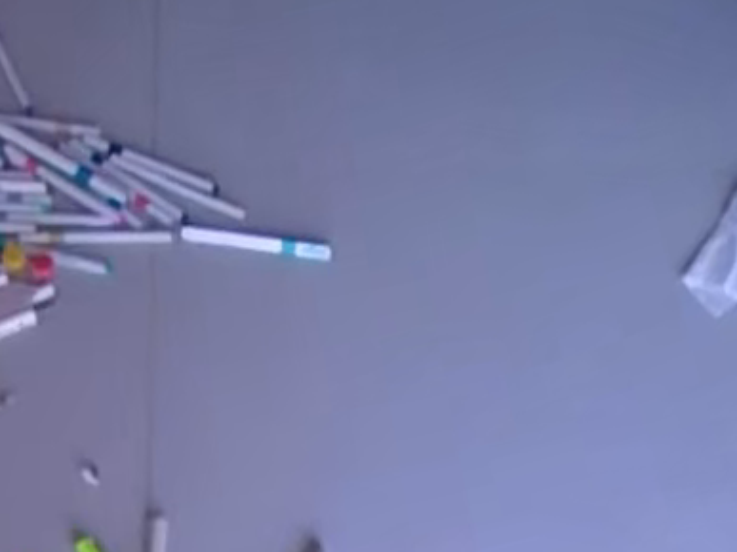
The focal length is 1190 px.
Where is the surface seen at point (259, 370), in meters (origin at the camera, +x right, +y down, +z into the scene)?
(-0.087, 0.074, 0.950)

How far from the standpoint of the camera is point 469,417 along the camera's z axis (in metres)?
0.955

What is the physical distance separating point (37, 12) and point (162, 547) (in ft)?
1.604

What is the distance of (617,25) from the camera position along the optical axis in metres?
1.289

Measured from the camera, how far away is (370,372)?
95.0cm

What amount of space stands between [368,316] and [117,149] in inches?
10.55

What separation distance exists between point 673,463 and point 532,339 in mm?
152

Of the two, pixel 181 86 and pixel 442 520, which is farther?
pixel 181 86

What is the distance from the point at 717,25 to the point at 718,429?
1.732 ft

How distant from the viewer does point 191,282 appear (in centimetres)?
97.7

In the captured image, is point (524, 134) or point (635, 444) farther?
point (524, 134)

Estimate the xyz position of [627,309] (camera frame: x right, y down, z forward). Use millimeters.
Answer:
(224, 27, 1071)

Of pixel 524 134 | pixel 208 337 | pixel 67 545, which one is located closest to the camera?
pixel 67 545

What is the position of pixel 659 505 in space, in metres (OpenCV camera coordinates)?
(0.234, 0.184, 1.014)

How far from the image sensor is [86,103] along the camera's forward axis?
115.2 centimetres

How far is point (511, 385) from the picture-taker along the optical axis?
1.012 metres

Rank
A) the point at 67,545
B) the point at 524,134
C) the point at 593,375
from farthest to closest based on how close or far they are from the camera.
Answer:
the point at 524,134, the point at 593,375, the point at 67,545

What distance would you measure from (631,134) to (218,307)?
604 mm

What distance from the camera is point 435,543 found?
0.894 meters

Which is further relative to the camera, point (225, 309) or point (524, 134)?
point (524, 134)

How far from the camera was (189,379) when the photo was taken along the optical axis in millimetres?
936

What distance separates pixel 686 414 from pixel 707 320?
8.2cm

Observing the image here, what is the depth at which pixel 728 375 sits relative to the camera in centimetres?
105.9
